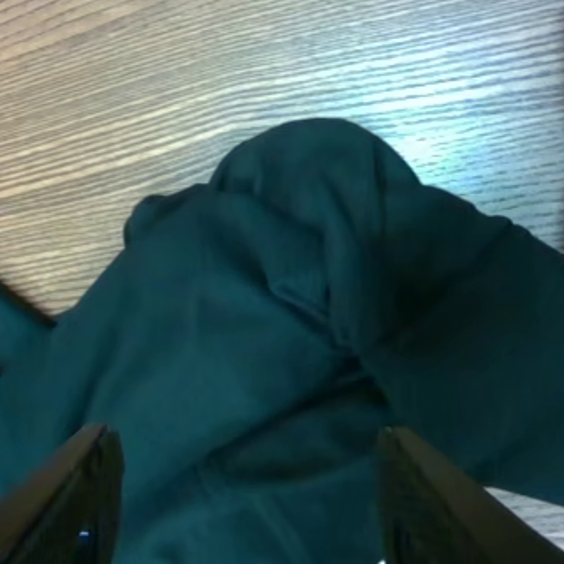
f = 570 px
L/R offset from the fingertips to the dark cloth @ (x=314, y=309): 3.1 centimeters right.
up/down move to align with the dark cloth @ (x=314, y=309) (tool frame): 6.8 centimeters down.
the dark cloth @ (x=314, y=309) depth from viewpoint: 26.7 centimeters.
